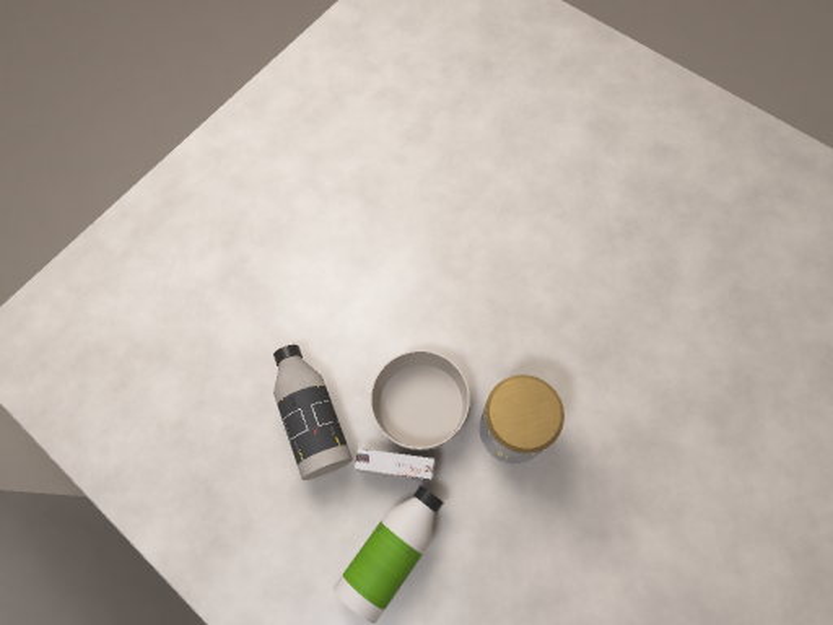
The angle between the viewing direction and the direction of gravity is 20°.
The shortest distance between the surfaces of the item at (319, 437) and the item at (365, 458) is 0.006m.
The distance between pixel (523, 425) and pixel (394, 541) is 0.169m.
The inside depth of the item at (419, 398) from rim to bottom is 0.040m.
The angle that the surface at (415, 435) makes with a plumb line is 90°.
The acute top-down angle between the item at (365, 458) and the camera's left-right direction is 8°.
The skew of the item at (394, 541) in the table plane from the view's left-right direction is 53°.
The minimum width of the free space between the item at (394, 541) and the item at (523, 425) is 0.072m.
